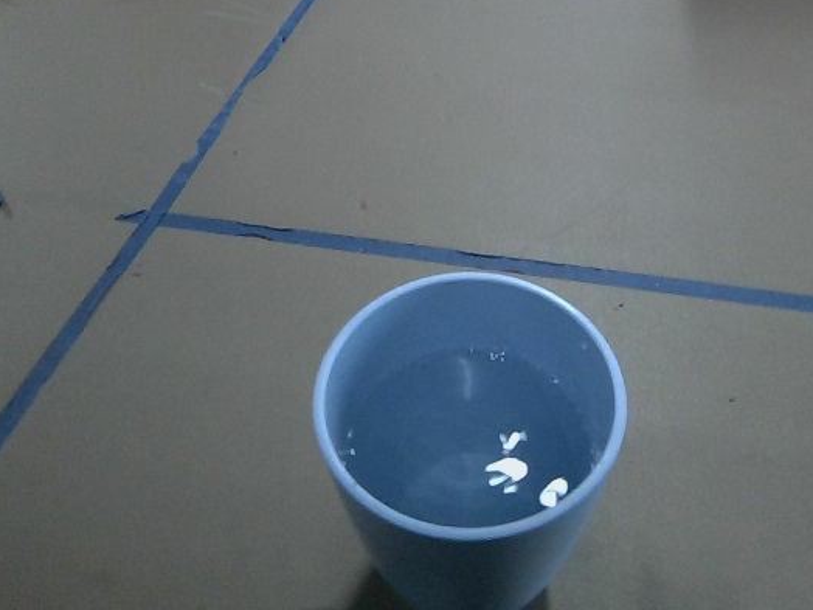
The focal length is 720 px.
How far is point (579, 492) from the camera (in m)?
0.16
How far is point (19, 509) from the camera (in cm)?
25.9
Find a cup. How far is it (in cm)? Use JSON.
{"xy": [470, 404], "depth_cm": 23.3}
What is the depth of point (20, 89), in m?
0.44
